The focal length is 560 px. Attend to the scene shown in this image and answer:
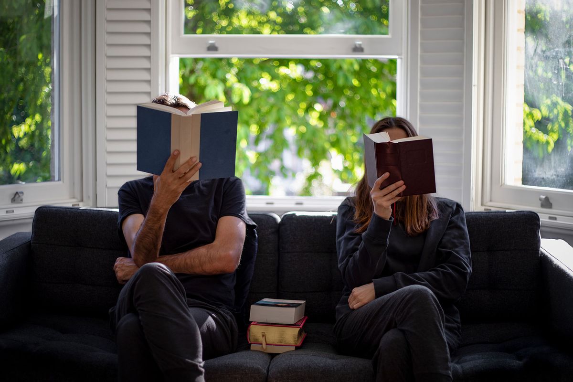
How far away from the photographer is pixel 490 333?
2.03 meters

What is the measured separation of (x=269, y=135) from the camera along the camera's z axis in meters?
4.75

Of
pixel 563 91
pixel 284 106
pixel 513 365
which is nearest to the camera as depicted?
pixel 513 365

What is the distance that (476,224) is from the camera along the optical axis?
2211 millimetres

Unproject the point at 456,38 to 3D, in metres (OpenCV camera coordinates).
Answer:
(0.80, -0.72, 2.63)

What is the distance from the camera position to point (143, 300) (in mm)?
1604

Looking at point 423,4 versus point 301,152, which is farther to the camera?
point 301,152

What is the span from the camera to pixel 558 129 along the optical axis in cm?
251

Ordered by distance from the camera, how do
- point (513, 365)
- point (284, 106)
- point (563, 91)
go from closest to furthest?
point (513, 365) → point (563, 91) → point (284, 106)

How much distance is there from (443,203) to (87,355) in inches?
53.4

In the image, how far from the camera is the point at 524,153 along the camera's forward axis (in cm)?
268

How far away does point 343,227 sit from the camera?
207cm

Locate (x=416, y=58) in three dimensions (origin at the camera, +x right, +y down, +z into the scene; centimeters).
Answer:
(62, -63, 266)

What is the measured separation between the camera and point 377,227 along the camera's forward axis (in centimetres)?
182

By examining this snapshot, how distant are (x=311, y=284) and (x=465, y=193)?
91cm

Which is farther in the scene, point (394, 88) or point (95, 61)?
point (394, 88)

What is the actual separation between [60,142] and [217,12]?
1038 millimetres

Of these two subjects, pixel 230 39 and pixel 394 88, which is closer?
pixel 230 39

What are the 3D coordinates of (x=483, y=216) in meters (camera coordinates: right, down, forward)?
(0.79, 0.10, 2.23)

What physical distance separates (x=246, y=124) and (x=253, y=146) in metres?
0.30

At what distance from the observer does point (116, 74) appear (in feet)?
8.88

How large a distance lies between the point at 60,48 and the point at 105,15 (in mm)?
281

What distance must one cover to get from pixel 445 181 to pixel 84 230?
5.37ft
